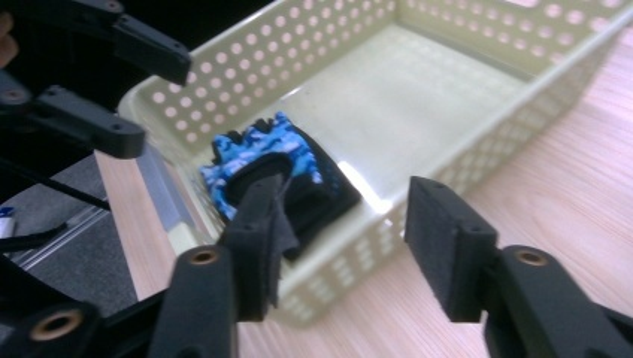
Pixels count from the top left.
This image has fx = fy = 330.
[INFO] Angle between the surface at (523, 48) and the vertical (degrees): 8 deg
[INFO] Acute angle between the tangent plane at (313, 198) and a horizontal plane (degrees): 60 deg
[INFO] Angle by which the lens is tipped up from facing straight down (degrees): 36 deg
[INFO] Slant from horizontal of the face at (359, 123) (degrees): 1 deg
